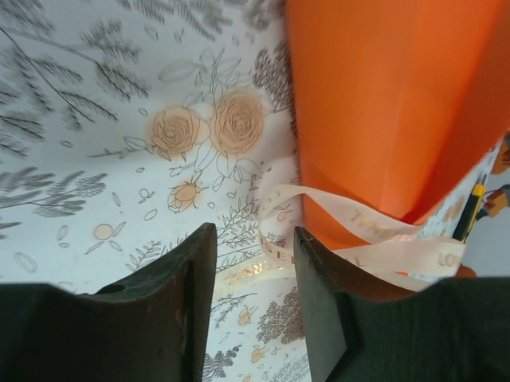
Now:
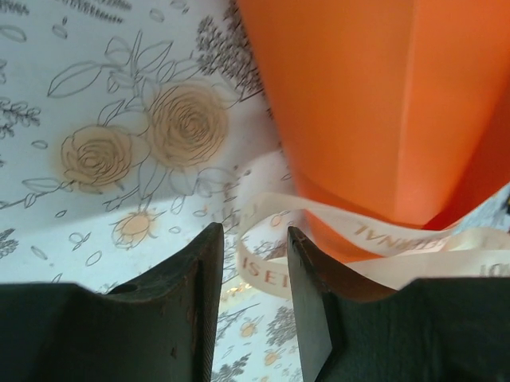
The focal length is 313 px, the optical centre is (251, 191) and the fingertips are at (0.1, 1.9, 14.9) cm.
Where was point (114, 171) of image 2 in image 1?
[183, 145]
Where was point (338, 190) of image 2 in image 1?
[340, 182]
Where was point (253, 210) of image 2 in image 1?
[268, 201]
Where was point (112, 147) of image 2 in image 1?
[187, 126]
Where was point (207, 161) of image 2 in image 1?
[244, 153]
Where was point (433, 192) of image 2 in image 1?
[410, 189]
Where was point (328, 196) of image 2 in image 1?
[332, 187]
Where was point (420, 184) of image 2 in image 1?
[401, 180]
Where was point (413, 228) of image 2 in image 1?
[394, 218]
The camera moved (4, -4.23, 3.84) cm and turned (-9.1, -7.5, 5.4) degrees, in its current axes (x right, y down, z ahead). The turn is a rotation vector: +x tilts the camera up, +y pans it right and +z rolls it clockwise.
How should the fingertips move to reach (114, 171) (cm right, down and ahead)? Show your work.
In image 1: (183, 145)
Lens distortion: small
With the camera's turn undone = (183, 145) rotated by (9.1, 7.5, -5.4) degrees = (217, 99)
Disparity in x = 217 - 114 = 103 px
Pixels from centre = 217 - 251 = -34 px
Depth = (focal length * move right - pixels from centre * move ahead) / disparity = (313 * 4 - (-34) * 3.84) / 103 = (1252 - (-130.56)) / 103 = 1382.56 / 103 = 13.4 cm
Right of the camera = (x - centre x) * depth / focal length = (114 - 251) * 13.4 / 313 = -5.9 cm
Down from the camera = (y - centre y) * depth / focal length = (171 - 191) * 13.4 / 313 = -0.9 cm
From the fingertips = (right, down, depth) - fingertips = (-5.9, -0.9, 13.4) - (0.1, 1.9, 14.9) = (-6.0, -2.8, -1.5) cm
Between the fingers? no
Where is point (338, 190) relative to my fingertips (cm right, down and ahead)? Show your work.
In image 1: (340, 182)
Lens distortion: small
With the camera's turn undone = (340, 182) rotated by (9.1, 7.5, -5.4) degrees = (385, 119)
Disparity in y = 119 - 190 = -71 px
Pixels from centre = 119 - 191 = -72 px
Depth = (focal length * move down - pixels from centre * move ahead) / disparity = (313 * (-4.23) - (-72) * 3.84) / (-71) = (-1323.99 - (-276.48)) / (-71) = -1047.51 / (-71) = 14.8 cm
Right of the camera = (x - centre x) * depth / focal length = (338 - 251) * 14.8 / 313 = 4.1 cm
Down from the camera = (y - centre y) * depth / focal length = (190 - 191) * 14.8 / 313 = 0.0 cm
From the fingertips = (right, down, depth) - fingertips = (4.1, 0.0, 14.8) - (0.1, 1.9, 14.9) = (4.0, -1.9, -0.1) cm
Between the fingers? maybe
